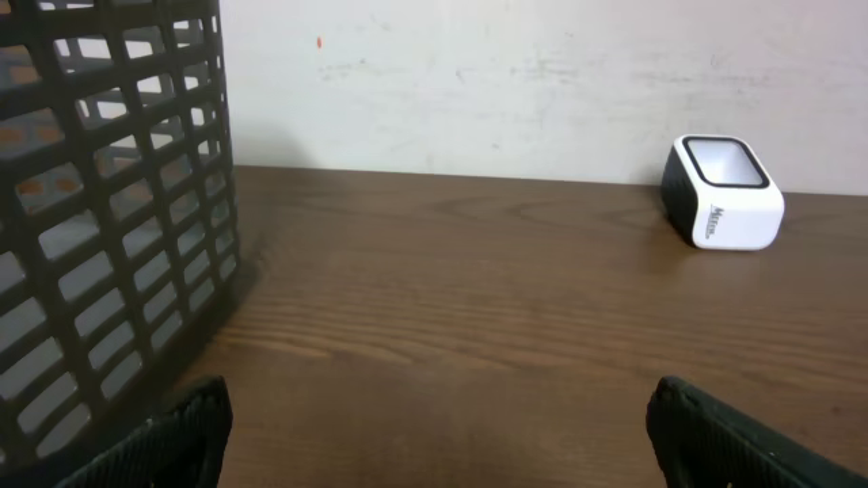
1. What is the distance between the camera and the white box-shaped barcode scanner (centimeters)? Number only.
43.2
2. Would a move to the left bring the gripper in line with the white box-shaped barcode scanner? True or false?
False
